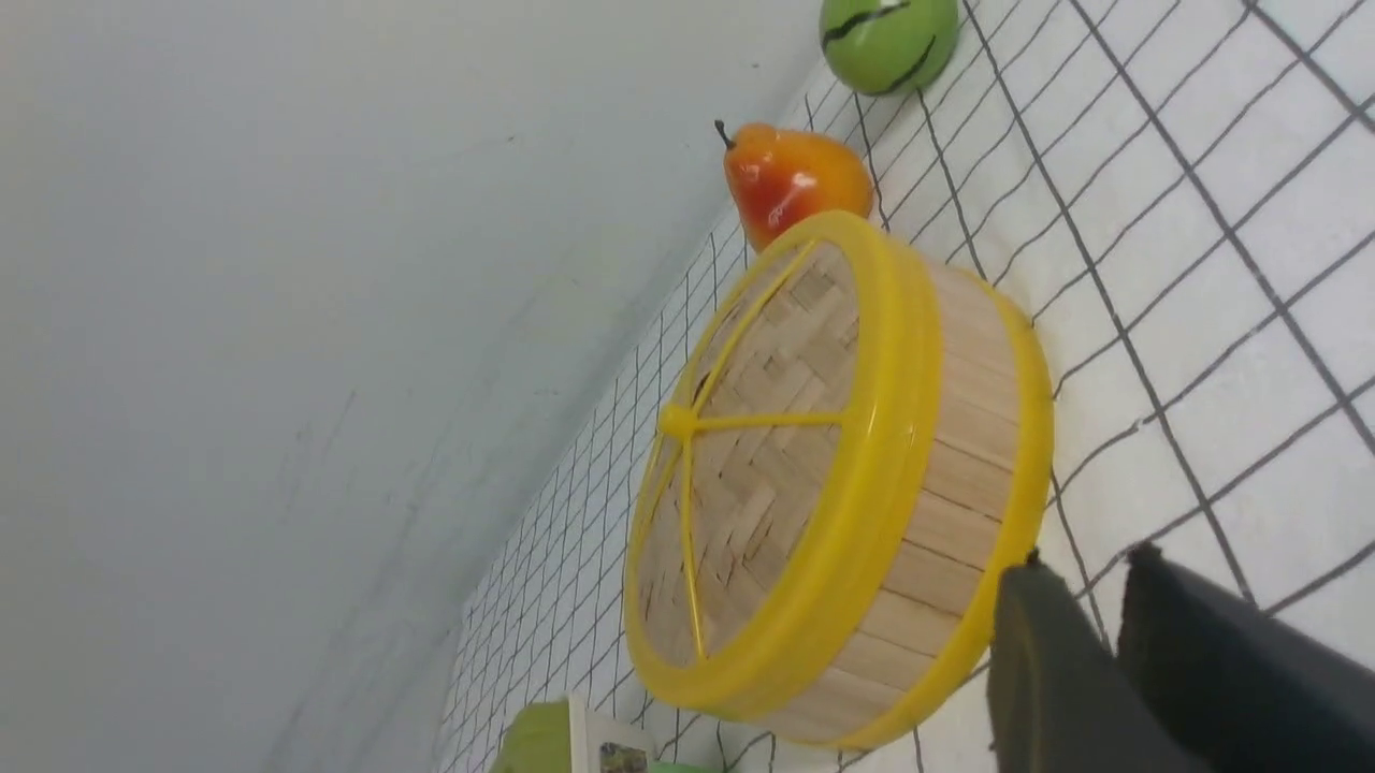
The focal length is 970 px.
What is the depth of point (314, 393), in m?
0.875
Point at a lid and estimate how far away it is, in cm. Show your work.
Position in the image: (756, 556)
Opposite edges: (714, 712), (853, 216)
Span in pixels = sqrt((853 - 714)**2 + (712 - 216)**2) = 515 px
Real span ~ 20.5 cm
Depth = focal length * real span / span in pixels = 970 * 20.5 / 515 = 38.6 cm
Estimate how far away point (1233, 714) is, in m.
0.097
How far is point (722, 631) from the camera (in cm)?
37.6
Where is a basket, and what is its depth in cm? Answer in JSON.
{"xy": [847, 473], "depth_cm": 33.7}
